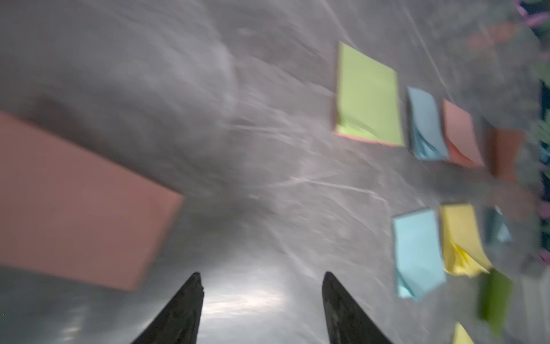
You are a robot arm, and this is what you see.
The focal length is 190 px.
Input: For the longest reach from an image edge to the pale green page at <369, 117>, should the arm enter from the left or right edge?
[A] right
[B] left
Output: B
Input: To approach the pale green page at <369, 117>, should a gripper at the image's centre head left or right in the picture?
[A] right
[B] left
Output: A
